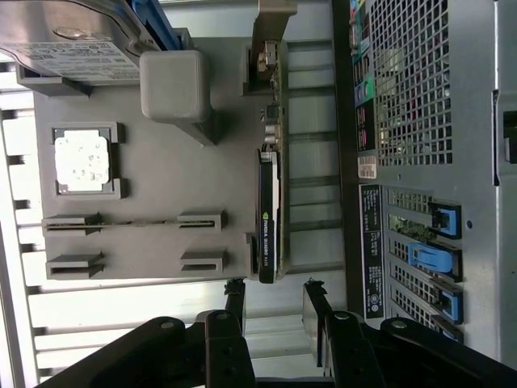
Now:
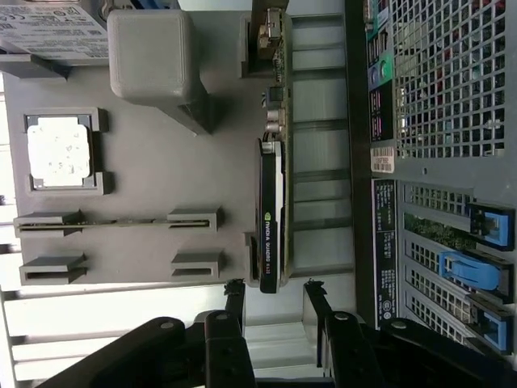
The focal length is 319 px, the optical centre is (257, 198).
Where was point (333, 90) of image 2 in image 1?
[324, 105]
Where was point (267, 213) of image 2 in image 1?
[265, 213]
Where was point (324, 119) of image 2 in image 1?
[316, 131]
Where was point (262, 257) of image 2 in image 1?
[261, 252]
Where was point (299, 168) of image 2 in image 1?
[294, 175]
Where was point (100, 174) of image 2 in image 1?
[118, 180]
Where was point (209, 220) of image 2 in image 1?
[214, 221]
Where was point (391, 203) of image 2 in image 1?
[377, 206]
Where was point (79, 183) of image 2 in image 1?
[99, 189]
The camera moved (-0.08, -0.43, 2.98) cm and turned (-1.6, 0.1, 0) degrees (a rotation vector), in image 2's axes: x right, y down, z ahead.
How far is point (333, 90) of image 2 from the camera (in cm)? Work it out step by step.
In image 1: (324, 105)
Lens distortion: small
Corrected for the turn = (324, 105) rotated by (1.6, -0.1, 0) degrees = (324, 95)
Disparity in x = 324 − 333 = -9 px, too small to triangulate
Estimated depth ≈ 24.9 cm
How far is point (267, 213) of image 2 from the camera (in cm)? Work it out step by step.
In image 1: (265, 213)
Lens distortion: small
Corrected for the turn = (265, 213) rotated by (1.6, -0.1, 0) degrees = (264, 204)
Disparity in y = 204 − 213 = -9 px, too small to triangulate
Estimated depth ≈ 17.8 cm
